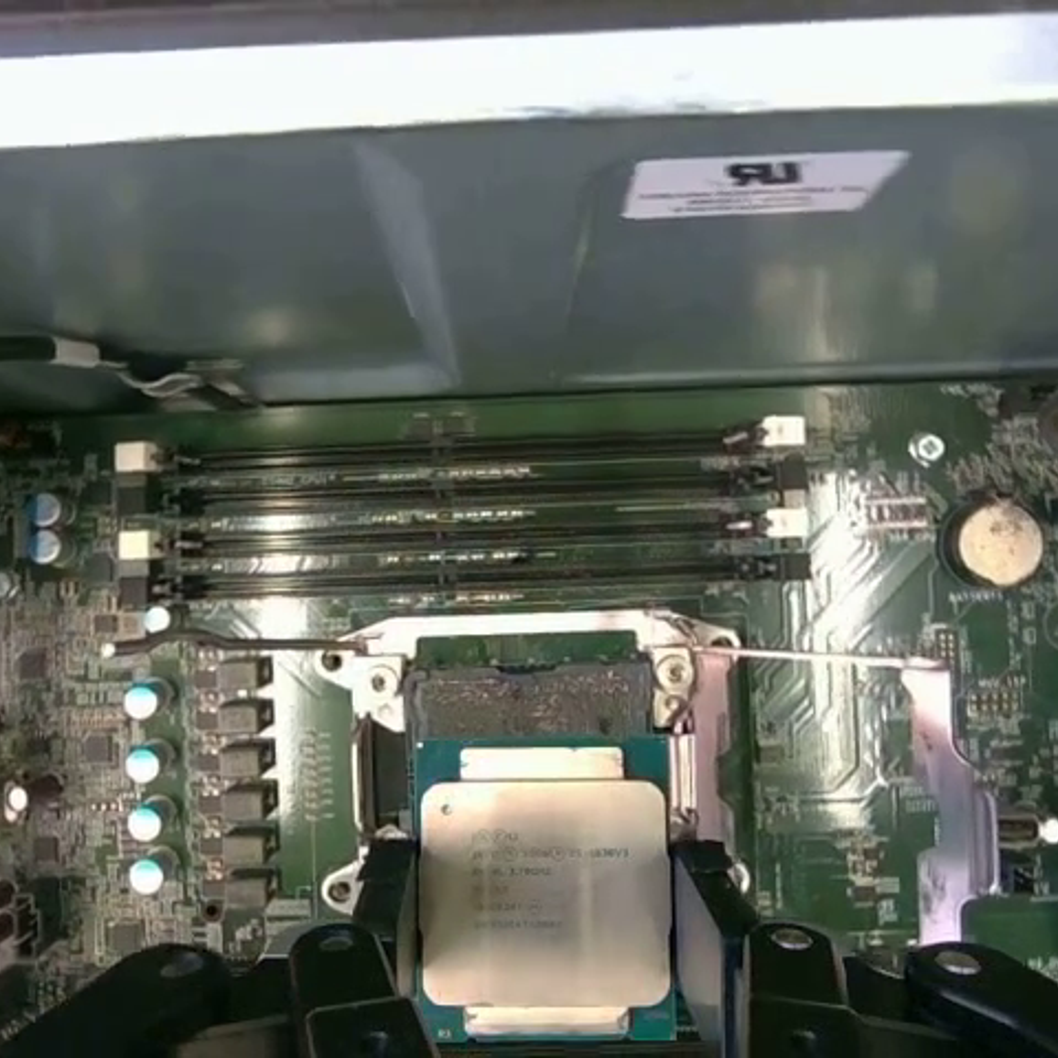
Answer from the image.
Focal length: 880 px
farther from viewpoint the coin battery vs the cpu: coin battery
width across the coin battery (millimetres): 23
